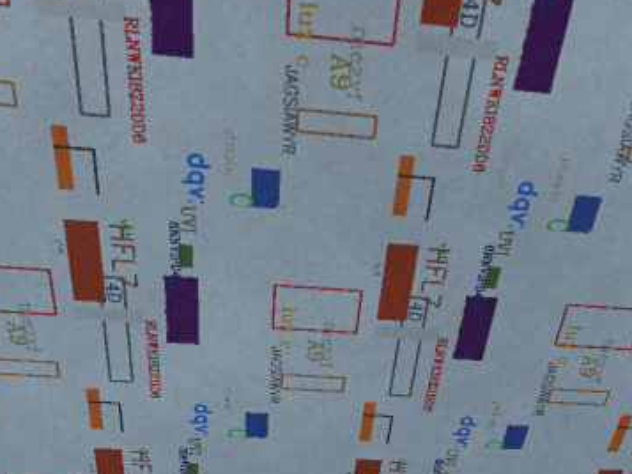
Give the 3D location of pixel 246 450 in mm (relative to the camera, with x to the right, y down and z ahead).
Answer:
(-16, 51, 172)

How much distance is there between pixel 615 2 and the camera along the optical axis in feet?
0.382

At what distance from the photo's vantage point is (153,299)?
15.0 centimetres

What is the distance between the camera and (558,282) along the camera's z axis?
145 mm

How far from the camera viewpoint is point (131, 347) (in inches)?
6.15

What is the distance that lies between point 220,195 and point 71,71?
33 mm

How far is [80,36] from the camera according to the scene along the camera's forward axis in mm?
123

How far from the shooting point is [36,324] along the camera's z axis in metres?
0.153

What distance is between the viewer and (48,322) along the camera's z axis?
153 millimetres

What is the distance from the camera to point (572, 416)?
0.165 m

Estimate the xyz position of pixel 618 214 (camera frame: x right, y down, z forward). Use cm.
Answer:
(6.0, -0.4, 13.7)

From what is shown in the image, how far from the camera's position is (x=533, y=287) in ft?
0.479

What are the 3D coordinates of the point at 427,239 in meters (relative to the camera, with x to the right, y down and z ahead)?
(0.022, 0.001, 0.141)
